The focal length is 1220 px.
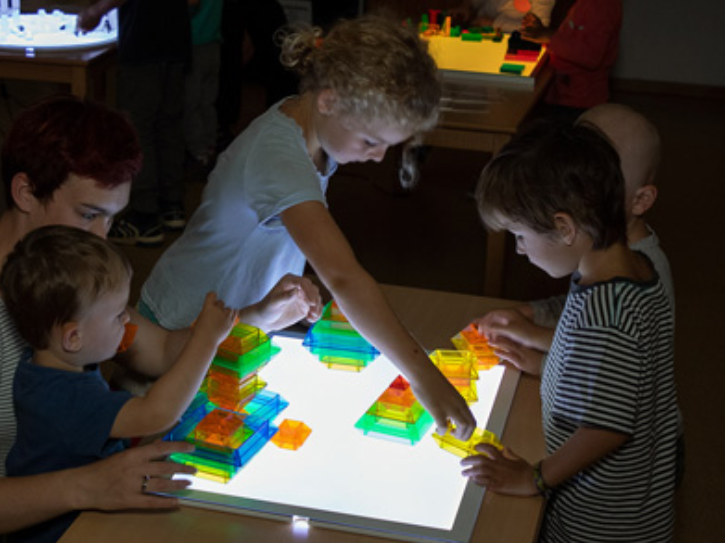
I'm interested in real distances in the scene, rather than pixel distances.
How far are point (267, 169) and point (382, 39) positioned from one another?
0.95ft

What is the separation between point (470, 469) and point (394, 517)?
0.16 m

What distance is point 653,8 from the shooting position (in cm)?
733

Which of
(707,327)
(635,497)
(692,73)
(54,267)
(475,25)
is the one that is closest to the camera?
(54,267)

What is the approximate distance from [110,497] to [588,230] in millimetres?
794

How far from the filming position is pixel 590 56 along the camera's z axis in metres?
4.59

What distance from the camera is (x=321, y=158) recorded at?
2.20m

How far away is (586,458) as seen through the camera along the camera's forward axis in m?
1.79

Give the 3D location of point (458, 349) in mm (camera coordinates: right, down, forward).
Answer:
(172, 139, 2193)

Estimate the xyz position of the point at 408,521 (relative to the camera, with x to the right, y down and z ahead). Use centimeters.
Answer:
(6, 34, 164)

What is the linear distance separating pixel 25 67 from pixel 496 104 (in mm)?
1762

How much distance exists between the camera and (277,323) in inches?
84.6

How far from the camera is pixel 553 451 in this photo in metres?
1.92

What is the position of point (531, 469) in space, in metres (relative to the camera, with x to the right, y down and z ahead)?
(0.24, 0.29, 1.78)

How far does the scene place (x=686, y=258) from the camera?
16.3 feet

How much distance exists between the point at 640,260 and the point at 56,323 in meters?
0.91

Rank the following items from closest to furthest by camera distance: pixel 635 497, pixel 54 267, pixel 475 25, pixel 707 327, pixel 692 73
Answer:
pixel 54 267, pixel 635 497, pixel 707 327, pixel 475 25, pixel 692 73

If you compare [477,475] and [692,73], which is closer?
[477,475]

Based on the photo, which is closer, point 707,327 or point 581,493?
point 581,493

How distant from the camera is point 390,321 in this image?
1913 millimetres

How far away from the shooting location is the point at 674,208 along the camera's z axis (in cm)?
551

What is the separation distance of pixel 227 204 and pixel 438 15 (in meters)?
3.31

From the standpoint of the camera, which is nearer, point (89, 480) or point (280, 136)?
point (89, 480)
